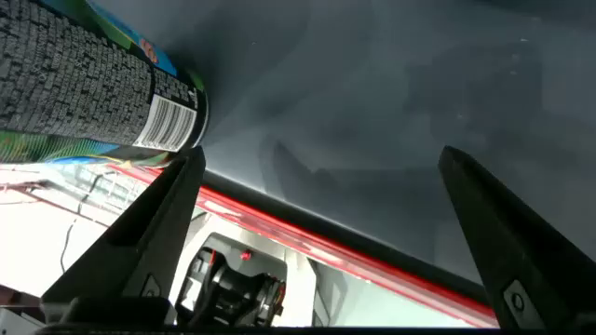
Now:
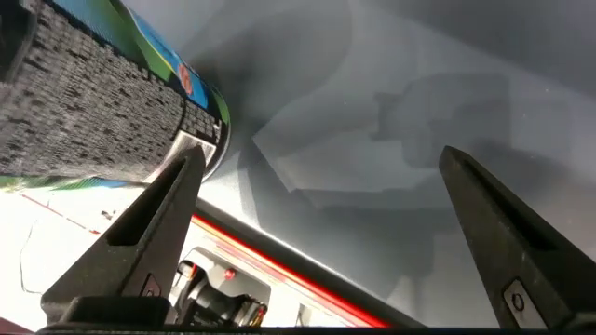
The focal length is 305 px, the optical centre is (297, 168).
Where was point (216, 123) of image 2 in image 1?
[190, 90]
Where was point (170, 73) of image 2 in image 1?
[131, 44]
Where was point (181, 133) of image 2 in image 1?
[156, 97]
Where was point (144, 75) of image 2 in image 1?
[104, 43]
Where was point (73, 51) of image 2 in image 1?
[32, 20]
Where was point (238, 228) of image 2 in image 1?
[225, 180]
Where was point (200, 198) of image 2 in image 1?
hidden
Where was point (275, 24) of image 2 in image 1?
out of view
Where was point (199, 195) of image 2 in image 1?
hidden
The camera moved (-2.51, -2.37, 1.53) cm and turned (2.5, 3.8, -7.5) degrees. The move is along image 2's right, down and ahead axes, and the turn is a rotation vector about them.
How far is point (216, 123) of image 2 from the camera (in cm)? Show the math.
Same point in image 1: (190, 90)
Lens distortion: small
Corrected for the turn = (190, 90) rotated by (-2.5, -3.8, 7.5) degrees = (179, 88)
Parallax in x = 179 - 216 = -37 px
Pixels from centre = 179 - 297 = -118 px
Depth = (focal length · move right - pixels from centre · move ahead) / parallax = (305 · (-2.51) - (-118) · 1.53) / (-37) = (-765.55 - (-180.54)) / (-37) = -585.01 / (-37) = 15.8 cm
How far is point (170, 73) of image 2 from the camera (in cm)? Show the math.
Same point in image 1: (131, 44)
Lens distortion: small
Corrected for the turn = (131, 44) rotated by (-2.5, -3.8, 7.5) degrees = (125, 33)
Parallax in x = 125 - 170 = -45 px
Pixels from centre = 125 - 297 = -172 px
Depth = (focal length · move right - pixels from centre · move ahead) / parallax = (305 · (-2.51) - (-172) · 1.53) / (-45) = (-765.55 - (-263.16)) / (-45) = -502.39 / (-45) = 11.2 cm
